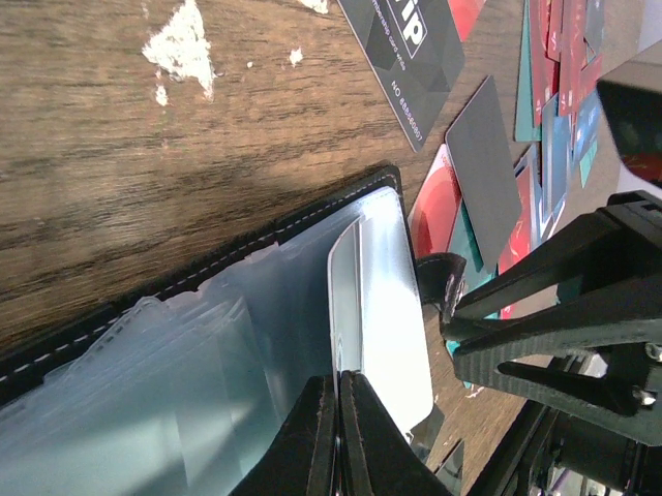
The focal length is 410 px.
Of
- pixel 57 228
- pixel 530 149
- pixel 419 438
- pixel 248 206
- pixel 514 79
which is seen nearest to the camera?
pixel 57 228

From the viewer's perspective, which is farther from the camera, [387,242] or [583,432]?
[583,432]

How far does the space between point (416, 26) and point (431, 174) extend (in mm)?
54

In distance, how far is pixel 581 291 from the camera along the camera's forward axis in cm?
16.9

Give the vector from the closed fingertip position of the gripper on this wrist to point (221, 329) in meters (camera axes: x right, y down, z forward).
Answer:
(-0.028, -0.016, 0.003)

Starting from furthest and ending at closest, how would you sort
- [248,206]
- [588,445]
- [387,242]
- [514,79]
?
1. [588,445]
2. [514,79]
3. [387,242]
4. [248,206]

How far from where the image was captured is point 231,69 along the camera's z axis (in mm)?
90

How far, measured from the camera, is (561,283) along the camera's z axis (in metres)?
0.178

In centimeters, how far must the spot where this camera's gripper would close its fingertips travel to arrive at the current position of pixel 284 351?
2.5

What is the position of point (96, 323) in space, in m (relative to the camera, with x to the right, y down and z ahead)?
(-0.046, 0.014, 0.077)

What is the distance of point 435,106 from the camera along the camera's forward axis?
0.158 meters

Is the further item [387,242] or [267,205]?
[387,242]

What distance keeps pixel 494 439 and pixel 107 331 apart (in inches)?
11.68

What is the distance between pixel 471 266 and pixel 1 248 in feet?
0.616

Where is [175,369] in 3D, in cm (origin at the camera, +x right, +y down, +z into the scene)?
(-3.6, 2.7, 9.1)

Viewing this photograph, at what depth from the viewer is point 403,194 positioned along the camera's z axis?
15.2 centimetres

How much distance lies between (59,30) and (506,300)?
162mm

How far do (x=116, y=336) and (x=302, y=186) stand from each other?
59 mm

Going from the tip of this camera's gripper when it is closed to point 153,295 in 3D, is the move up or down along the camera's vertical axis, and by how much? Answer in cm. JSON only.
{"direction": "up", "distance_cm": 2.6}

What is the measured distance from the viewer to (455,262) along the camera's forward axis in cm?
15.8

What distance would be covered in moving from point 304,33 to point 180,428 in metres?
0.102

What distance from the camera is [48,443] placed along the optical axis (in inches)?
2.87

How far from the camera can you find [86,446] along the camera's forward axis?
78mm

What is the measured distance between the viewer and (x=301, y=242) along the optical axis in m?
0.113

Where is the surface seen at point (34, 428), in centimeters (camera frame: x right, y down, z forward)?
(-5.3, 3.1, 7.1)

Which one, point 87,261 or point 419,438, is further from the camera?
point 419,438

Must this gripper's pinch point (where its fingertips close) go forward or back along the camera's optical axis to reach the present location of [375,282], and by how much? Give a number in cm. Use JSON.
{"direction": "forward", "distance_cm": 4.5}
